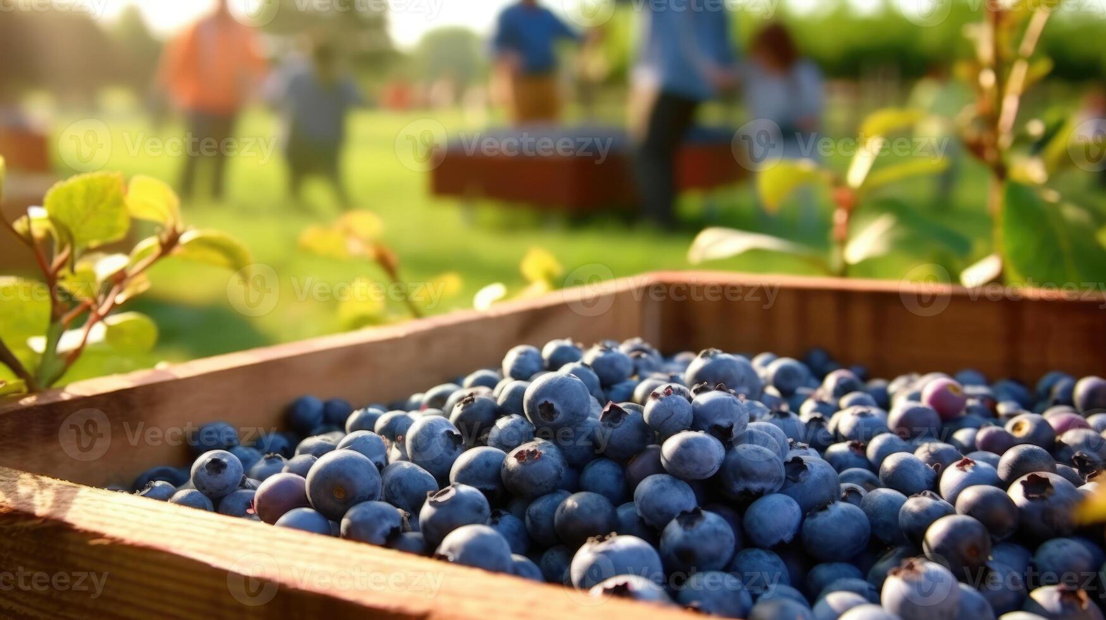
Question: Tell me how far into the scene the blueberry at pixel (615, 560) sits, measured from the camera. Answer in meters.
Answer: Approximately 0.234 meters.

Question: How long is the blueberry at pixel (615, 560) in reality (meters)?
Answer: About 0.020 meters.

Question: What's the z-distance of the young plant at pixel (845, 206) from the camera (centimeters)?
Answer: Maybe 39.5 centimeters.

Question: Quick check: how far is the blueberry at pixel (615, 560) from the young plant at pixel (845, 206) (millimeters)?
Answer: Best guess: 192 millimeters.

